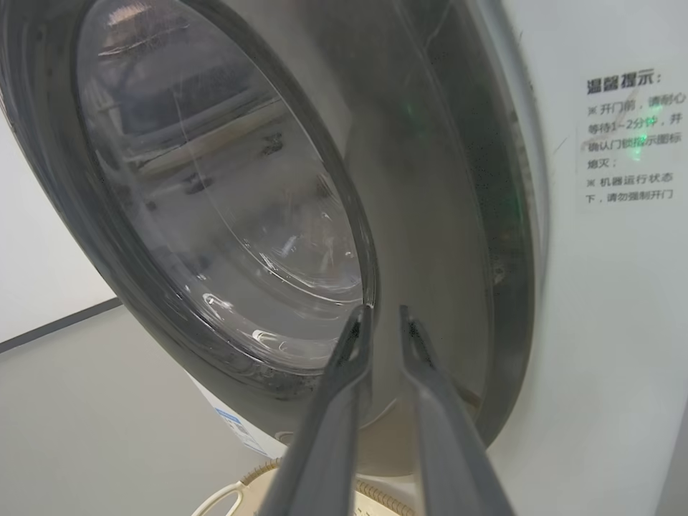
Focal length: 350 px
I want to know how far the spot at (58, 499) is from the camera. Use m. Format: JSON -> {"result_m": 0.677}
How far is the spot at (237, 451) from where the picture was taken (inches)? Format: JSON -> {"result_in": 25.4}
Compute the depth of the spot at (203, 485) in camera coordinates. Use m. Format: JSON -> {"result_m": 0.610}
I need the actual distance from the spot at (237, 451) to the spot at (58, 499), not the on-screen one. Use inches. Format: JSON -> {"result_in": 14.7}
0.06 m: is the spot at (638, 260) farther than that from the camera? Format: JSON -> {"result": true}
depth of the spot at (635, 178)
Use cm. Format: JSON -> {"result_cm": 10.5}
